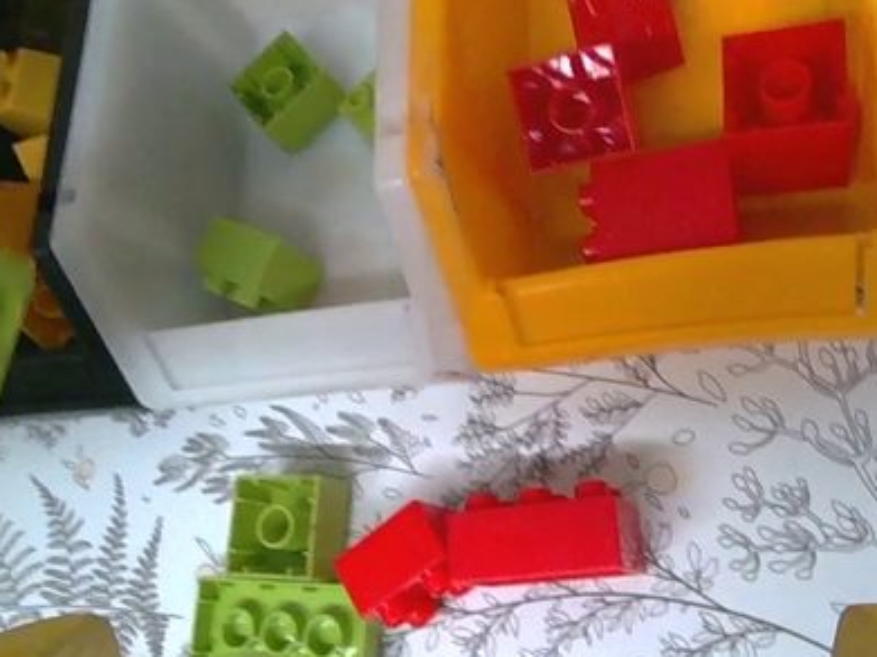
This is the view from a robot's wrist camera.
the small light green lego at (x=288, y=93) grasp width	3.7 cm.
